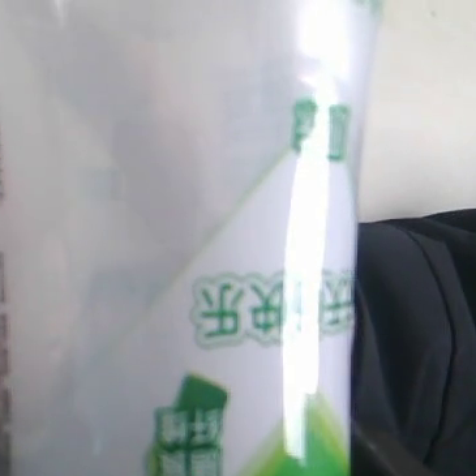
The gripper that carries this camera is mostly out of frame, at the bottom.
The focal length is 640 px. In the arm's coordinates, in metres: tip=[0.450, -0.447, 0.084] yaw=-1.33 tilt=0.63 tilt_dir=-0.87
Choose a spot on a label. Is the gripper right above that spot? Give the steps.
Label: pixel (184, 393)
Going straight down, the gripper lands at: (1, 359)
Error right in the picture ≈ -0.022 m (measured parallel to the ground, though from here the point appears right of the landing spot)
Error up in the picture ≈ 0.023 m (measured parallel to the ground, though from here the point appears below the landing spot)
Picture right, in the arm's axes = (cos(yaw), sin(yaw)) = (cos(-1.33), sin(-1.33)) = (0.238, -0.971)
Picture up, in the arm's axes = (-sin(yaw), cos(yaw)) = (0.971, 0.238)
Move = error right * picture right + error up * picture up = -0.022 * (0.238, -0.971) + 0.023 * (0.971, 0.238) = (0.017, 0.027) m
Goal = tip + move = (0.450, -0.447) + (0.017, 0.027) = (0.467, -0.420) m
Distance to move = sqrt(0.017^2 + 0.027^2) = 0.032 m
Lined up (within 0.02 m)? 0.032 >= 0.02, so no
